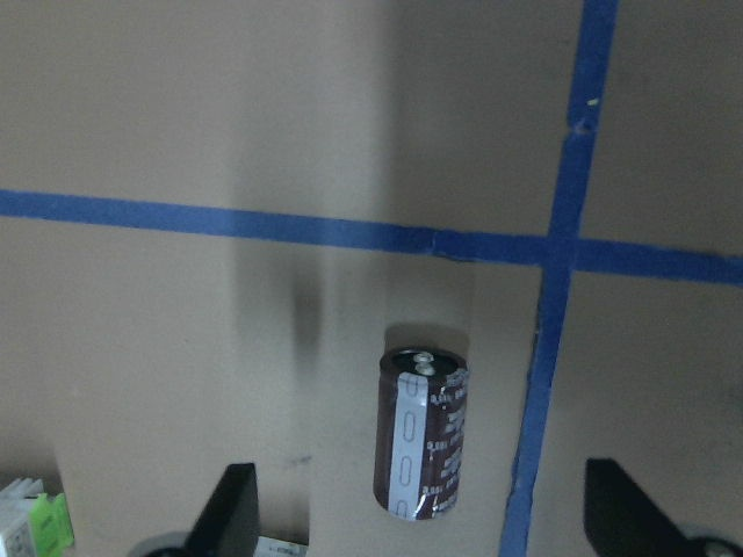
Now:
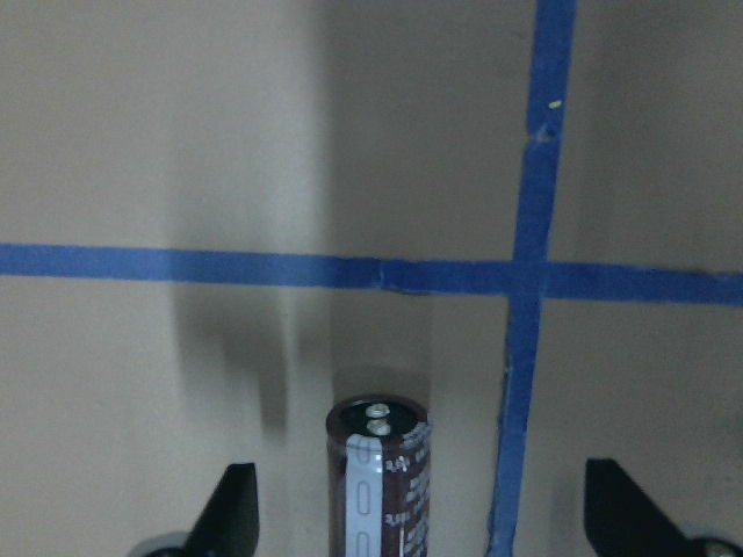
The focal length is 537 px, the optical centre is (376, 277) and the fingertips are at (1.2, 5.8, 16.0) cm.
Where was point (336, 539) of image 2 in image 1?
[383, 461]
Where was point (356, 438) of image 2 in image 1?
[406, 374]
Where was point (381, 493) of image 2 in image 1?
[424, 423]
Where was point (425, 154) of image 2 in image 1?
[476, 140]
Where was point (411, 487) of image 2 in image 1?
[450, 421]
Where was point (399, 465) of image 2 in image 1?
[441, 400]
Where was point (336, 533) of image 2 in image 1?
[383, 455]
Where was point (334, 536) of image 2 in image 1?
[382, 459]
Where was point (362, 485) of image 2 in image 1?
[409, 415]
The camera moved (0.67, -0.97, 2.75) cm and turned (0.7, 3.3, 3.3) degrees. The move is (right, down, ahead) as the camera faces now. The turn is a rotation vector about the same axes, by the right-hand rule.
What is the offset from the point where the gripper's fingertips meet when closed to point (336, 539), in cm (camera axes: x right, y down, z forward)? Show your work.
Match in image 1: (383, 461)
Lens distortion: small
With the camera's turn undone = (383, 461) rotated by (-0.7, -3.3, -3.3) degrees = (363, 469)
Parallax in y = 469 - 539 = -70 px
Pixels from centre = 469 - 277 = 192 px
Depth = (focal length · move down - pixels from centre · move ahead) / parallax = (537 · (-0.97) - 192 · 2.75) / (-70) = (-520.89 - 528) / (-70) = -1048.89 / (-70) = 15.0 cm
Right of the camera = (x - centre x) · depth / focal length = (336 - 376) · 15.0 / 537 = -1.1 cm
Down from the camera = (y - centre y) · depth / focal length = (539 - 277) · 15.0 / 537 = 7.3 cm
Offset = (right, down, depth) - fingertips = (-1.1, 7.3, 15.0) - (1.2, 5.8, 16.0) = (-2.3, 1.5, -1.0) cm
Would the fingertips close on that exact spot? maybe
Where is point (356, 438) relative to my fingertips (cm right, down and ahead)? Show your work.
Match in image 1: (406, 374)
Lens distortion: small
With the camera's turn undone = (406, 374) rotated by (-0.7, -3.3, -3.3) degrees = (381, 380)
Parallax in y = 380 - 438 = -58 px
Pixels from centre = 380 - 277 = 103 px
Depth = (focal length · move down - pixels from centre · move ahead) / parallax = (537 · (-0.97) - 103 · 2.75) / (-58) = (-520.89 - 283.25) / (-58) = -804.14 / (-58) = 13.9 cm
Right of the camera = (x - centre x) · depth / focal length = (356 - 376) · 13.9 / 537 = -0.5 cm
Down from the camera = (y - centre y) · depth / focal length = (438 - 277) · 13.9 / 537 = 4.2 cm
Offset = (right, down, depth) - fingertips = (-0.5, 4.2, 13.9) - (1.2, 5.8, 16.0) = (-1.7, -1.6, -2.1) cm
Would the fingertips close on that exact spot? no
